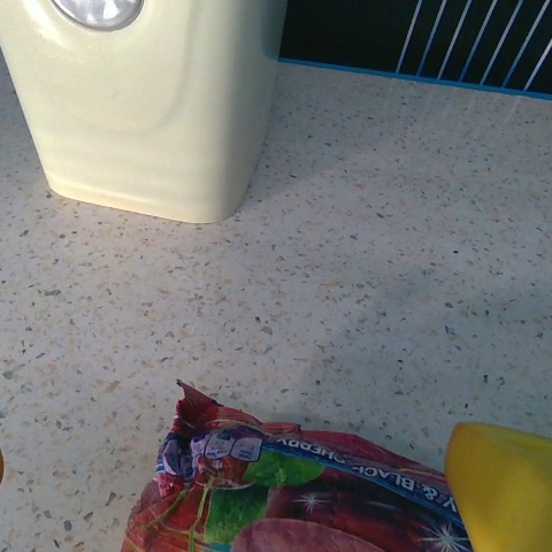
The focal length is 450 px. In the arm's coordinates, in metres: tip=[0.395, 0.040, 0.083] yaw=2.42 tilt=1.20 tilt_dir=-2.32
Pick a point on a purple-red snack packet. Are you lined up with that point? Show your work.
Purple-red snack packet: at (306, 496)
Spot straight below the gripper: (214, 500)
Gap right in the image ≈ 0.025 m
Gap up in the image ≈ 0.001 m
Image right, in the arm's axes = (cos(yaw), sin(yaw)) = (cos(2.42), sin(2.42)) = (-0.751, 0.661)
Image up, in the arm's axes = (-sin(yaw), cos(yaw)) = (-0.661, -0.751)
Move = gap right * image right + gap up * image up = 0.025 * (-0.751, 0.661) + 0.001 * (-0.661, -0.751) = (-0.019, 0.016) m
New position = tip + move = (0.395, 0.040) + (-0.019, 0.016) = (0.376, 0.056) m
Length of the move = sqrt((-0.019)^2 + 0.016^2) = 0.025 m
Lined up (within 0.02 m)? 0.025 >= 0.02, so no
